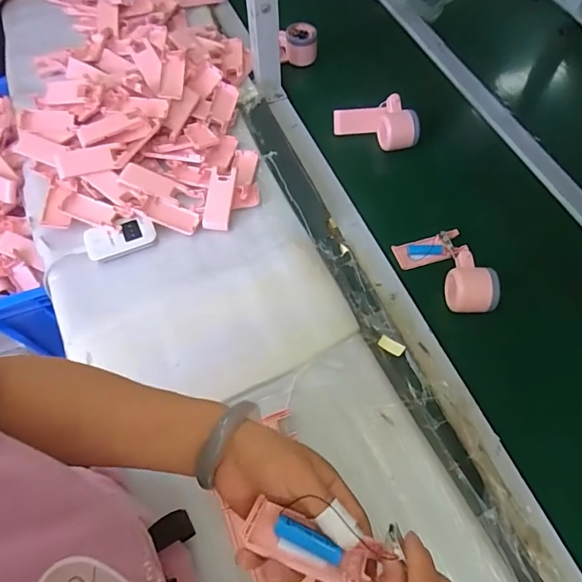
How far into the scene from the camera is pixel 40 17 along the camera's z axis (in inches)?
36.62

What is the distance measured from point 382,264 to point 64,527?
49.8 centimetres

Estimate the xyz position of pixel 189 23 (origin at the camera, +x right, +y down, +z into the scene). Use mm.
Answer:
(-199, -523, 901)

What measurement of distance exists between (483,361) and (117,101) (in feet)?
2.384

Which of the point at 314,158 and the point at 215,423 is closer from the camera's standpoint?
the point at 215,423

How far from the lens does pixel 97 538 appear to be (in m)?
0.257

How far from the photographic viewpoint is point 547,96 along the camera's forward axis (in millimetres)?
964

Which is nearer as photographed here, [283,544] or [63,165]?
[283,544]

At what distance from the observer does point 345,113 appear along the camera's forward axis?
2.474 feet

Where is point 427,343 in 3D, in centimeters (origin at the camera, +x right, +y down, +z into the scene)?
(17.8, 6.8, 59.3)

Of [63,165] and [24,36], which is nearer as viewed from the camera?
[63,165]

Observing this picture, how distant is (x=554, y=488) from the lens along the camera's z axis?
2.184ft

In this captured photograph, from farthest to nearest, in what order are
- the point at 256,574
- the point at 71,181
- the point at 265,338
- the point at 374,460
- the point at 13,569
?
the point at 71,181, the point at 265,338, the point at 374,460, the point at 256,574, the point at 13,569

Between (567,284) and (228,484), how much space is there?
2.003 ft

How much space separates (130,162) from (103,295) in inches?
8.75

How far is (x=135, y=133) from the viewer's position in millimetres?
715

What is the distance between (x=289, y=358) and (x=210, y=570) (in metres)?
0.242

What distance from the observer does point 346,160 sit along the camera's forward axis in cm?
84.6

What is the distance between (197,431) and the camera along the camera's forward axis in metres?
0.342

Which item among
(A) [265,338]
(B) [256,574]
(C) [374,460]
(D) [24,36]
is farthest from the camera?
(D) [24,36]

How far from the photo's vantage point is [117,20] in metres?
0.895

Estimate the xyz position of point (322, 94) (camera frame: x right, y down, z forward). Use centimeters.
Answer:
(5.8, -36.7, 85.6)

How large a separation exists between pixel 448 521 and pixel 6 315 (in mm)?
686
